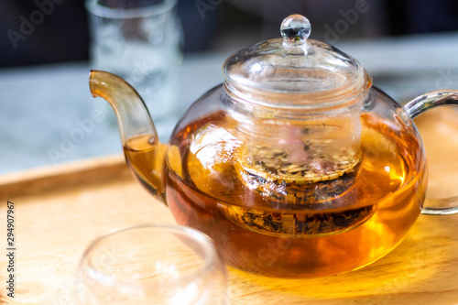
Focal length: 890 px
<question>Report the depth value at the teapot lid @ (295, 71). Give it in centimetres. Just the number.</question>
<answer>43.6</answer>
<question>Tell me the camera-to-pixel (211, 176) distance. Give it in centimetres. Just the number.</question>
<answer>44.6</answer>
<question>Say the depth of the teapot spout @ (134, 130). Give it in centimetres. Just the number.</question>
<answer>48.8</answer>
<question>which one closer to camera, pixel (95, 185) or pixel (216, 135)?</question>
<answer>pixel (216, 135)</answer>
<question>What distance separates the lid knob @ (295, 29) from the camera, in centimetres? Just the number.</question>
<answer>44.5</answer>
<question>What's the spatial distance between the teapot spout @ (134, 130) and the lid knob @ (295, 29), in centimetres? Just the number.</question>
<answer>10.7</answer>
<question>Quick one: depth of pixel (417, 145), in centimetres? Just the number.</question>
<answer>46.8</answer>
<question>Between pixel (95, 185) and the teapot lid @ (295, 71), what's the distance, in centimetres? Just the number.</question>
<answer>18.6</answer>
